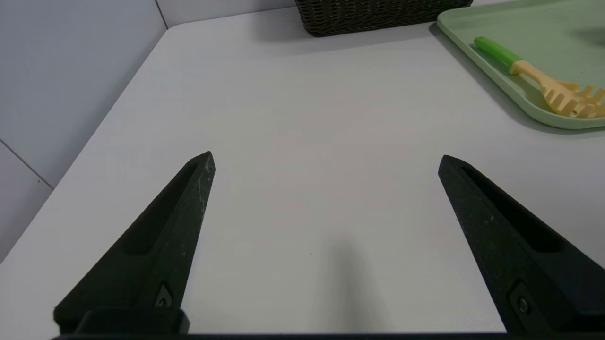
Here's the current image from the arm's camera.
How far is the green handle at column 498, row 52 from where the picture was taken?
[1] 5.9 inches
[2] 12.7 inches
[2]
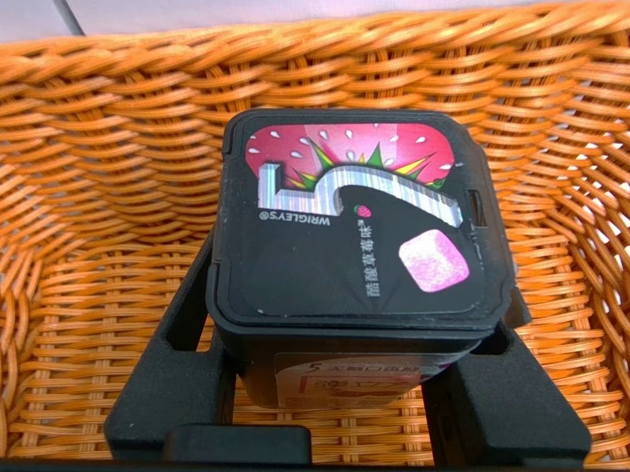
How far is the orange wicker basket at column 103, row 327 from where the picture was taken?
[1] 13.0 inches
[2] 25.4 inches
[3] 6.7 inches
[3]
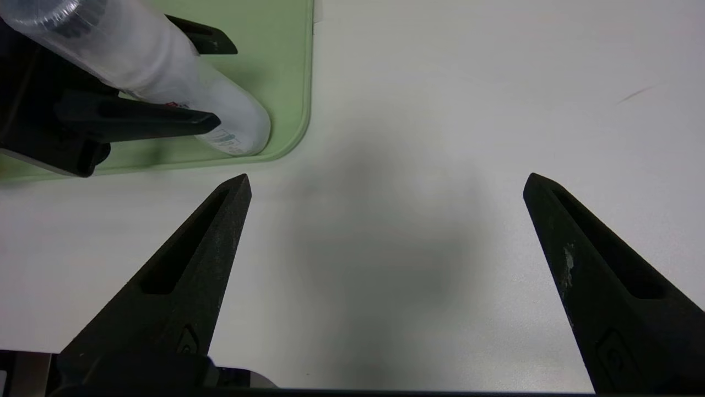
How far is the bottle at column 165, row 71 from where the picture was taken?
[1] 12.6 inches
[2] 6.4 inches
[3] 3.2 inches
[2]
